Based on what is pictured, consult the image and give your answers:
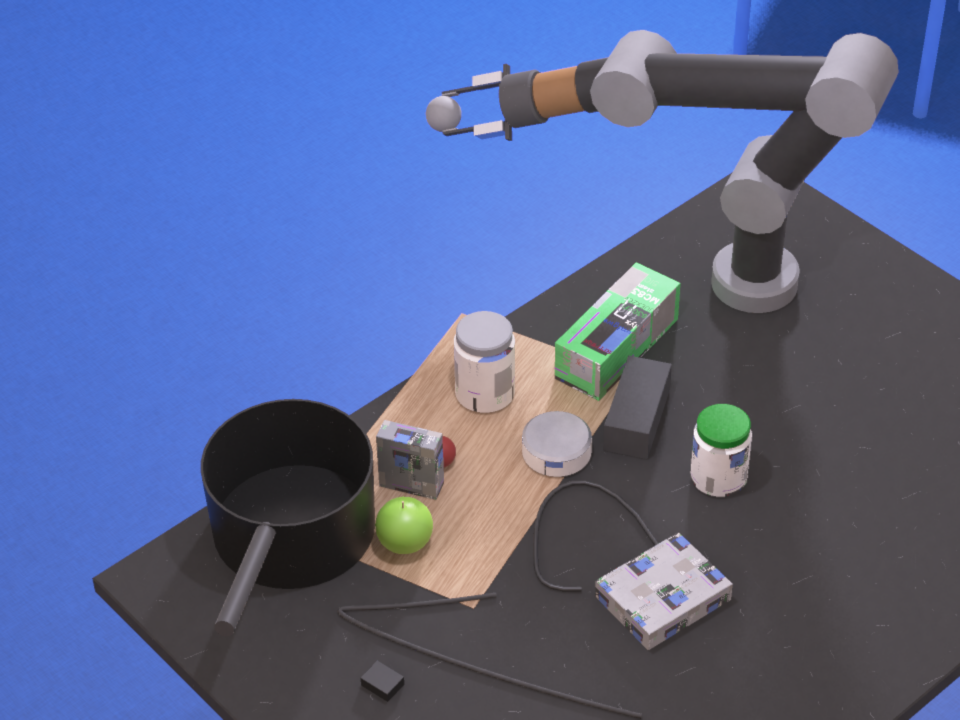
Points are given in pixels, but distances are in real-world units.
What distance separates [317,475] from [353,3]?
7.179ft

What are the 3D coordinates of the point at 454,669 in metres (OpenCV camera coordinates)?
(-0.029, 0.348, 2.440)

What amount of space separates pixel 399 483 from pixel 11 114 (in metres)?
2.06

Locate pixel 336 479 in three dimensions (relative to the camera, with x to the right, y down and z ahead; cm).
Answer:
(-17.4, 14.5, 263.9)

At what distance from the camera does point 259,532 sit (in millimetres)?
2432

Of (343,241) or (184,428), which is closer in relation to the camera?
(184,428)

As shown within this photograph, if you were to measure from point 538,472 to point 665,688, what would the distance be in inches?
13.70

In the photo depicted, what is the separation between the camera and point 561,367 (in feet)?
8.98

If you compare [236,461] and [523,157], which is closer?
[236,461]

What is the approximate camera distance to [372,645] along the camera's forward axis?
2.46 m

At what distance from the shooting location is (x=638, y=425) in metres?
2.64

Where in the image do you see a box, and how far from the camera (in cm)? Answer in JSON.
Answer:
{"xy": [410, 459], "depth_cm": 258.1}

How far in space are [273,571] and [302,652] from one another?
10.4cm

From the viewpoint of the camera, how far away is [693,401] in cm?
273.2

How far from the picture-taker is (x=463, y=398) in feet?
8.90

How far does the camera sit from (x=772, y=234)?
9.113ft

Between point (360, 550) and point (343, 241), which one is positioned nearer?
point (360, 550)

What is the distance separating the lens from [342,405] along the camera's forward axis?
3.79 meters
